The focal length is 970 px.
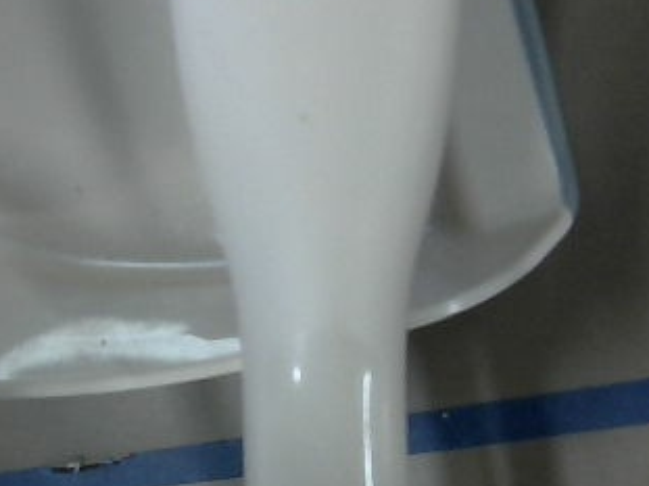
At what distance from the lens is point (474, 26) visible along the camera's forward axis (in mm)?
181

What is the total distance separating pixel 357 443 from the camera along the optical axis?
12.7 cm

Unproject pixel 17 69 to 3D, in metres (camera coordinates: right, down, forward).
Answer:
(-0.063, -0.036, 0.200)

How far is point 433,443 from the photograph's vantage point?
0.685ft

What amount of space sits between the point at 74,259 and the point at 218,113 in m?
0.087

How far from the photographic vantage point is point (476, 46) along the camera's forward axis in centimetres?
18.2

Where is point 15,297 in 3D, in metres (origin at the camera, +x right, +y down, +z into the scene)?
(-0.065, 0.011, 0.201)

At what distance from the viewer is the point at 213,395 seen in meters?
0.215

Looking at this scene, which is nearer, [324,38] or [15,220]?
[324,38]

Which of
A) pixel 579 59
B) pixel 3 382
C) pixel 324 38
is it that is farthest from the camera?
pixel 579 59

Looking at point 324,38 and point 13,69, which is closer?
point 324,38

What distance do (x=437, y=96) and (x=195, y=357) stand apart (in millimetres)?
71

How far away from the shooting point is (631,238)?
0.632 ft

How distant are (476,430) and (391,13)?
0.348ft

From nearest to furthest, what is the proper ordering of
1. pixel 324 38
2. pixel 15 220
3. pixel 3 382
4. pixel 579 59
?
pixel 324 38
pixel 3 382
pixel 579 59
pixel 15 220

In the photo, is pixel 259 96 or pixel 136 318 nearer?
pixel 259 96

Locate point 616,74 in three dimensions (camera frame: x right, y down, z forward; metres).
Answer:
(0.053, -0.031, 0.186)

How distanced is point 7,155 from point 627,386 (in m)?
0.138

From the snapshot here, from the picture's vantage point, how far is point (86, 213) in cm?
20.5

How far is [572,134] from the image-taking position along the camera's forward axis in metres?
0.190

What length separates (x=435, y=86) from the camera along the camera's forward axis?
5.33 inches

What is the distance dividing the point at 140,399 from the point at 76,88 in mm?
71

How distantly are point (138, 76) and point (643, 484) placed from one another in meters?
0.134
